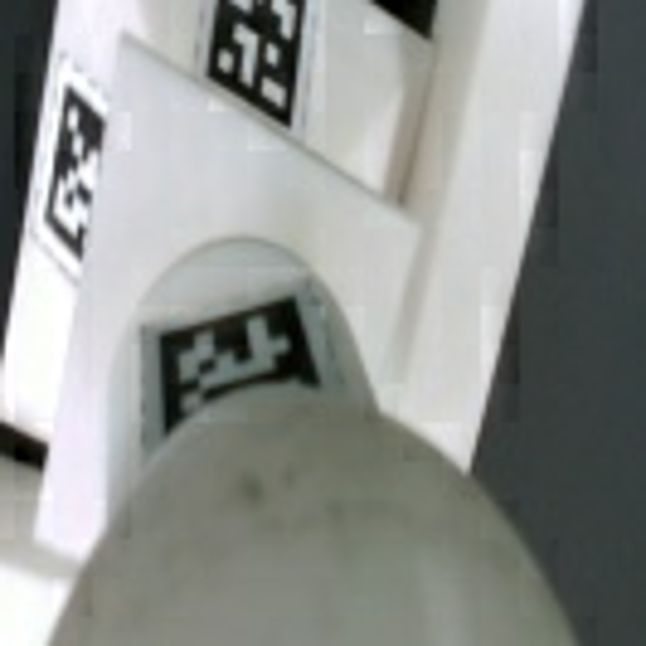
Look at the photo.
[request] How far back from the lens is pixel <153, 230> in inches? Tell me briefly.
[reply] The depth is 5.2 inches.
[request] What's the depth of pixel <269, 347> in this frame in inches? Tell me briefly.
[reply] The camera is 4.2 inches from pixel <269, 347>.
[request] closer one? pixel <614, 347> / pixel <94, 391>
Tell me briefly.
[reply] I'd say pixel <94, 391>.
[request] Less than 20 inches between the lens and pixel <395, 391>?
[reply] Yes.
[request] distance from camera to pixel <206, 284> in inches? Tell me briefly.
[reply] It's about 4.5 inches away.
